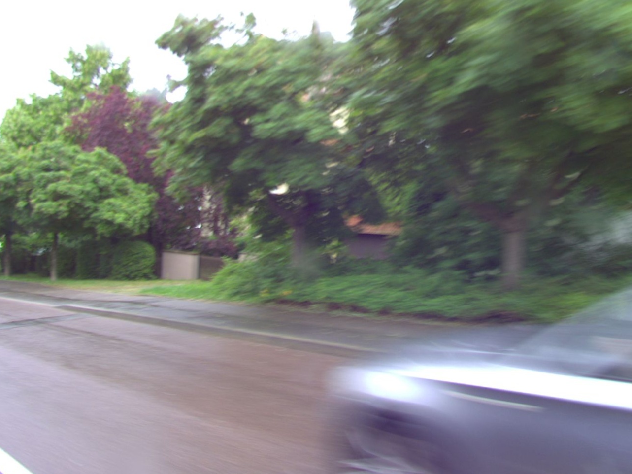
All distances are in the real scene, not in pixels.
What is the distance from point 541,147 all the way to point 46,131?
24.9 metres

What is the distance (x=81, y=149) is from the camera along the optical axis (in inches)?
820

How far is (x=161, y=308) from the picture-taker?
36.1ft

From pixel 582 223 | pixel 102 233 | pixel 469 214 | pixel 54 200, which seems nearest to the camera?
pixel 469 214

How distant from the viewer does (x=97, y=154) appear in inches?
826

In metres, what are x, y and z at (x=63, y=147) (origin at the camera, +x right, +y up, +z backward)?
(-11.75, 4.07, -24.08)

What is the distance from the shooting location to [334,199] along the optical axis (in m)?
11.8

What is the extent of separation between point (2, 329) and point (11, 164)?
11365 mm

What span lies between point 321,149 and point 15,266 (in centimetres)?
2418

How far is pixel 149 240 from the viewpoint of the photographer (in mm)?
23323

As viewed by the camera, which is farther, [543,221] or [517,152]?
[543,221]

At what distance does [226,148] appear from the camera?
28.8 ft

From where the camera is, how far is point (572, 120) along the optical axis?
5.48 meters

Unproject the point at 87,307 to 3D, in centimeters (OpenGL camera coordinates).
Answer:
(-524, -157, -1178)

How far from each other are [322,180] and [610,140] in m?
5.98

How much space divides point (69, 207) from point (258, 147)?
457 inches

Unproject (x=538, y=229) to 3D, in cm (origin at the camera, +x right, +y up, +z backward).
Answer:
(466, 15, -995)

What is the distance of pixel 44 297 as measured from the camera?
15148mm

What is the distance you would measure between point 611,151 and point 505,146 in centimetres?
166

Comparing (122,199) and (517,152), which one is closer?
(517,152)

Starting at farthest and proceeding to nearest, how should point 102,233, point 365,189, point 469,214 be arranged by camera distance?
point 102,233, point 365,189, point 469,214

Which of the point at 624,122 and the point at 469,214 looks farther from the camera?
the point at 469,214

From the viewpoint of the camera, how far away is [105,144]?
21.2m
